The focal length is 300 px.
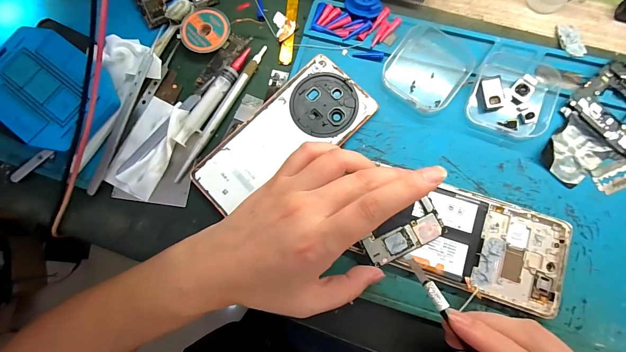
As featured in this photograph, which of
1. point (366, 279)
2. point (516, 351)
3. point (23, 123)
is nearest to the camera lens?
point (516, 351)

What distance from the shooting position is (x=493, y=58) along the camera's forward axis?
0.257 m

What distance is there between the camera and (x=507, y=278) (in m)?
0.228

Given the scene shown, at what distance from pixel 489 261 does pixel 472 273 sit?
0.057 ft

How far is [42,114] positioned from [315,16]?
0.809 ft

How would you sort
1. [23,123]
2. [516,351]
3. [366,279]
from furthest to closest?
[23,123] → [366,279] → [516,351]

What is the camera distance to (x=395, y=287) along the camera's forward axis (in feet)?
0.764

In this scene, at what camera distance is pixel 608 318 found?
21.9cm

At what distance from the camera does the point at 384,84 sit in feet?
0.854

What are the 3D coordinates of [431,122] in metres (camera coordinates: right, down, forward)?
(0.102, -0.046, 0.255)

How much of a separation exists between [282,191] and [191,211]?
100mm

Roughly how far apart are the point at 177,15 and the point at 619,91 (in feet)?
1.259

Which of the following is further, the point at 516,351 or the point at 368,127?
the point at 368,127

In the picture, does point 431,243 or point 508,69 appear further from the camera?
point 508,69

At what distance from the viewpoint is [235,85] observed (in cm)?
26.8

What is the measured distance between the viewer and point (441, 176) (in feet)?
0.576

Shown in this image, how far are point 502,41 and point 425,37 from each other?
0.220ft

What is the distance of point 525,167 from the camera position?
245 mm

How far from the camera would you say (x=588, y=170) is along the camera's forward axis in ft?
0.790

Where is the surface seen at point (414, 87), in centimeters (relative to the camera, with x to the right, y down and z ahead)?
(8.9, -7.7, 26.0)

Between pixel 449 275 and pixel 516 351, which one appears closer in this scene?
pixel 516 351

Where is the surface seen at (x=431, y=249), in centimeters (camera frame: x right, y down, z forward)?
(9.1, 5.7, 22.9)

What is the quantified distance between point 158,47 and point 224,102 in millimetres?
80
